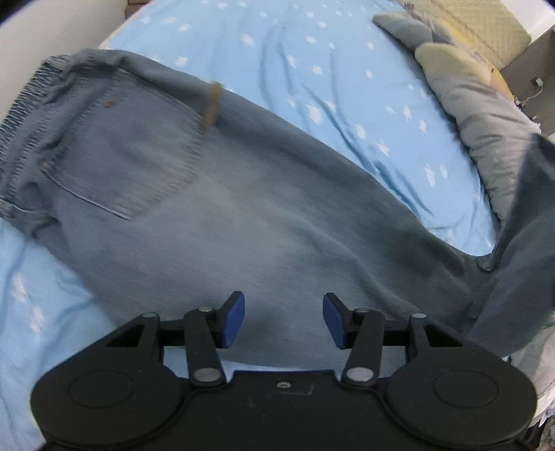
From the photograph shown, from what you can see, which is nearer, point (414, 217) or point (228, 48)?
point (414, 217)

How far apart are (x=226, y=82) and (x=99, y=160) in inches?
9.17

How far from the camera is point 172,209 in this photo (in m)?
0.206

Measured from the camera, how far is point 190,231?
0.210 meters

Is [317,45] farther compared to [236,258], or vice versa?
[317,45]

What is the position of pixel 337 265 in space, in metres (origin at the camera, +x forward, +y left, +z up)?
(0.267, -0.057, -0.032)

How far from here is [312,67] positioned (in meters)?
0.399

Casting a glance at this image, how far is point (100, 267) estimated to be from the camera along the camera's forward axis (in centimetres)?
16.8

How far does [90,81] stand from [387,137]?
1.461 feet

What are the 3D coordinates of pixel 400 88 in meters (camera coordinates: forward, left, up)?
(0.473, -0.267, 0.336)

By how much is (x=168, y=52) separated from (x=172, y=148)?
0.868 feet

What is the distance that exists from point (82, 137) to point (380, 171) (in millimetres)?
386

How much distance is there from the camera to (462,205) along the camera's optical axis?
0.417 metres

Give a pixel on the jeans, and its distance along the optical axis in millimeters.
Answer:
[243,215], 241 millimeters

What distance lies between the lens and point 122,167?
0.189 meters

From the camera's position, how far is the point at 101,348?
0.061 m

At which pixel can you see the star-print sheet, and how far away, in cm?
(312, 69), 39.6 cm

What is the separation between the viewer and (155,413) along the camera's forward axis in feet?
0.135

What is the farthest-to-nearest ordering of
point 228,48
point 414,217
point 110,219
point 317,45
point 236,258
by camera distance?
1. point 317,45
2. point 228,48
3. point 414,217
4. point 236,258
5. point 110,219
